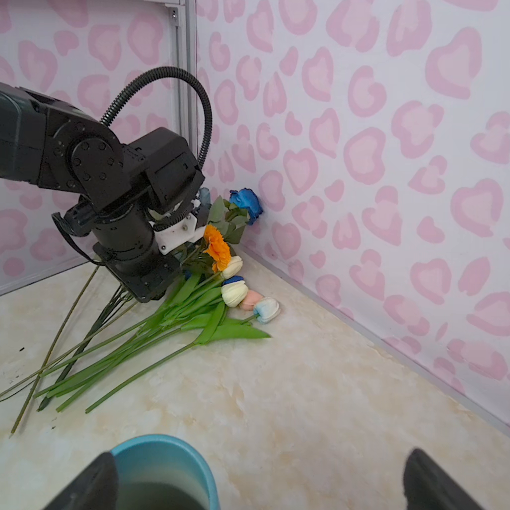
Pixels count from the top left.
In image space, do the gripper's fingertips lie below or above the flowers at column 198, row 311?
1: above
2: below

2

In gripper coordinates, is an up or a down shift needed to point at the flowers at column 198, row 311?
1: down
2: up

1

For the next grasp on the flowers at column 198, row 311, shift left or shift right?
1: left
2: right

1

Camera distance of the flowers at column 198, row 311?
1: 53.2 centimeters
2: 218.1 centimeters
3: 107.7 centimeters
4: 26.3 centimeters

1

